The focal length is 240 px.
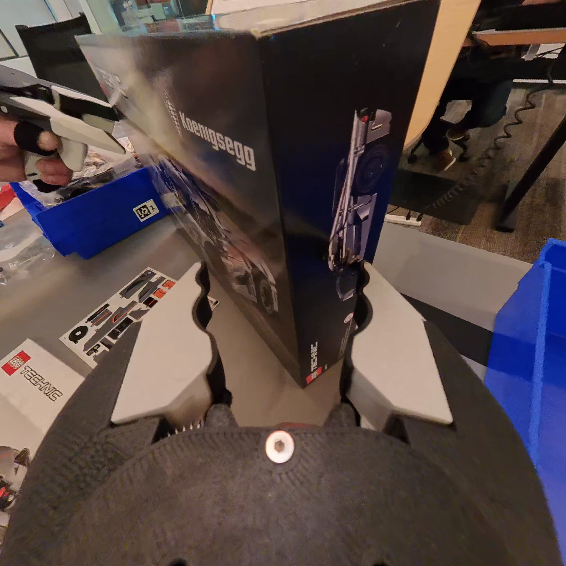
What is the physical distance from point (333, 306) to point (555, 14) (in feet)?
4.609

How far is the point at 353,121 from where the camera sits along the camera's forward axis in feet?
0.292

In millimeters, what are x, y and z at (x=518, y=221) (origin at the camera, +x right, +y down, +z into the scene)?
(1366, -356, 1380)

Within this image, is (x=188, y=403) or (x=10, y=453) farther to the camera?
(x=10, y=453)

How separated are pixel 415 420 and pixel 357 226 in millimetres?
96

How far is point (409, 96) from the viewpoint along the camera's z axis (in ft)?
0.316

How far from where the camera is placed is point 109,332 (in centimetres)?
31.9

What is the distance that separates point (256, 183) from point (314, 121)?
0.031 m

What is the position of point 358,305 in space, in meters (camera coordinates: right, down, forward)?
(0.033, 0.010, 0.104)

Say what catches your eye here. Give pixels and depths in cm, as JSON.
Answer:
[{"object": "box", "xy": [233, 159], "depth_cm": 10.6}, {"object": "white instruction booklet", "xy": [34, 380], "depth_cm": 28.2}, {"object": "sticker sheet", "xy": [116, 309], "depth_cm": 34.4}]

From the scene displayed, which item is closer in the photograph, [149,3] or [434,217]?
[434,217]

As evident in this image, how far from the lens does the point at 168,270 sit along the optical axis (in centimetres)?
38.9

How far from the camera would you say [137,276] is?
38.6 cm

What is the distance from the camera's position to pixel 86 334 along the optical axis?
12.67 inches

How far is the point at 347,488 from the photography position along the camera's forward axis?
1.72 inches

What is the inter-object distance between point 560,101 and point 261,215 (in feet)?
13.632

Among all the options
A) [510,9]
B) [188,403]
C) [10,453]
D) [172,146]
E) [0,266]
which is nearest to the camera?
[188,403]

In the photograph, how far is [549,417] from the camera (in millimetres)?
215
